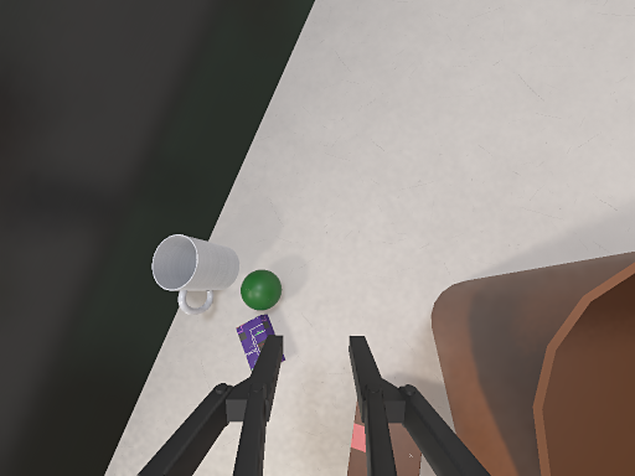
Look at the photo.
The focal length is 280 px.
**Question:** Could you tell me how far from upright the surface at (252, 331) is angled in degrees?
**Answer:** 90

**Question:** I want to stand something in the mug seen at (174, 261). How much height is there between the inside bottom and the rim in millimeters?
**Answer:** 96

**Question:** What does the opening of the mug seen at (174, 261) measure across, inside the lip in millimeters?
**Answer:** 72

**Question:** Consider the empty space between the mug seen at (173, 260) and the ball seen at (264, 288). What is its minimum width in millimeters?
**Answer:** 35

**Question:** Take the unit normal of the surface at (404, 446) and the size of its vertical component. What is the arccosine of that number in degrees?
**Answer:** 0

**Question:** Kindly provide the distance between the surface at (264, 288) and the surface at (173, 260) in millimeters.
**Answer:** 153

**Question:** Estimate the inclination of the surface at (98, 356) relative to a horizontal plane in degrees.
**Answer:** 90

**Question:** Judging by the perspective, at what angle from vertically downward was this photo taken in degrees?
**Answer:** 20

